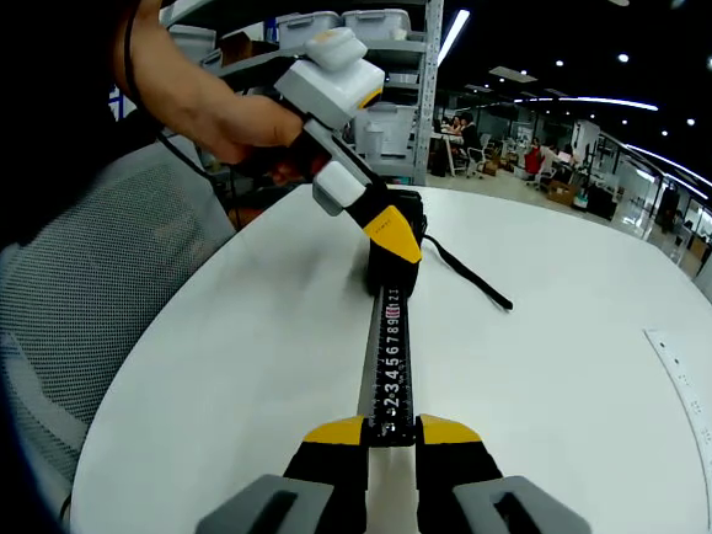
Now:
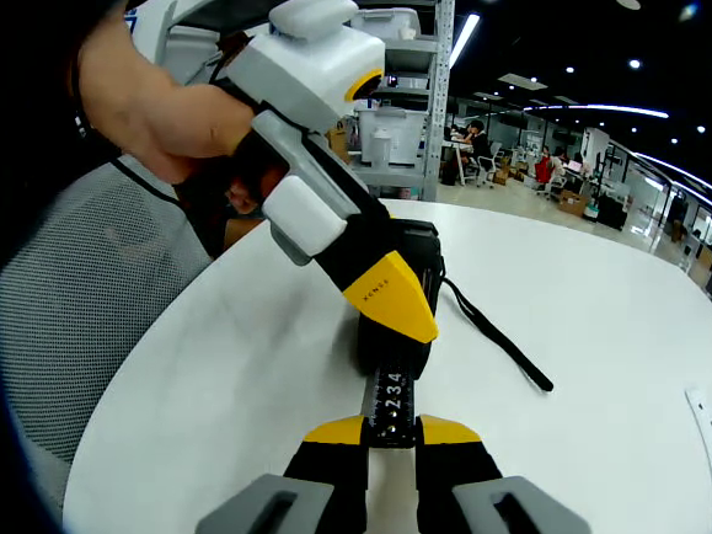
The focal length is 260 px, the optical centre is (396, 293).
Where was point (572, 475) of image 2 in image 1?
[533, 368]
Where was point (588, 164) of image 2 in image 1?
[578, 155]
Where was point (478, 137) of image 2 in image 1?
[468, 128]
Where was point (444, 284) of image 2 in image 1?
[427, 239]
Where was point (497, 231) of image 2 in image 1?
[475, 209]
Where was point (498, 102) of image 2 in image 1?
[489, 94]
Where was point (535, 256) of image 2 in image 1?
[507, 227]
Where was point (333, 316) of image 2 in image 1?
[345, 262]
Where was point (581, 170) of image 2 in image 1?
[570, 161]
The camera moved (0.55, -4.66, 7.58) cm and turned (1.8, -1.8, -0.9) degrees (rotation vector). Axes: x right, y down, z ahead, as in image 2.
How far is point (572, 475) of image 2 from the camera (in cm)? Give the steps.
In image 1: (533, 368)
Lens distortion: too large to triangulate
Estimated depth ~ 10.6 cm
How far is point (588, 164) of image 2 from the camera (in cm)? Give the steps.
In image 1: (578, 155)
Lens distortion: too large to triangulate
Estimated depth ~ 392.7 cm
